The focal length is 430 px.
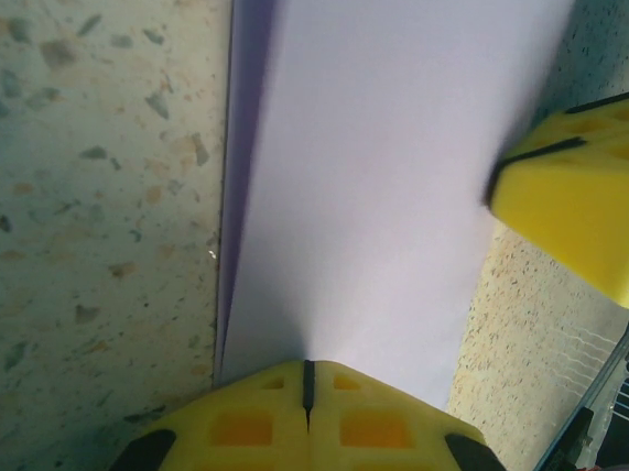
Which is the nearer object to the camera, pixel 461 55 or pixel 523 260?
pixel 461 55

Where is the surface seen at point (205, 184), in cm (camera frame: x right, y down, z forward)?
(-1.6, -0.8, 6.4)

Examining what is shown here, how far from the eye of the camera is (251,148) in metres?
0.07

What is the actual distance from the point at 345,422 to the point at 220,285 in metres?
0.03

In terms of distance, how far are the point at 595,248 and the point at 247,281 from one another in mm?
82

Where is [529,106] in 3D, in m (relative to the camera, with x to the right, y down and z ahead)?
(0.068, -0.041, 0.136)

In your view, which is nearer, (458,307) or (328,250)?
(328,250)

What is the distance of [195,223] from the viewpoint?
0.07 m

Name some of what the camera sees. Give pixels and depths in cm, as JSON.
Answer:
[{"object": "sheet", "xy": [392, 162], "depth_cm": 9.3}]

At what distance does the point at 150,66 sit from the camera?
0.05 meters

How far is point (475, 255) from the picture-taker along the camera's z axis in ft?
0.46

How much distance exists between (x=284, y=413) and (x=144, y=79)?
53mm

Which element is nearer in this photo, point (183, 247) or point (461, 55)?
point (183, 247)

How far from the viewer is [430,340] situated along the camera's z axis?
0.14 m

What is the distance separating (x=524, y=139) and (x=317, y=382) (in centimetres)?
9.5

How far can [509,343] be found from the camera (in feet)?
0.65

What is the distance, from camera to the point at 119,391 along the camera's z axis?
6.5 centimetres

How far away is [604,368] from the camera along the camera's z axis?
0.46 m
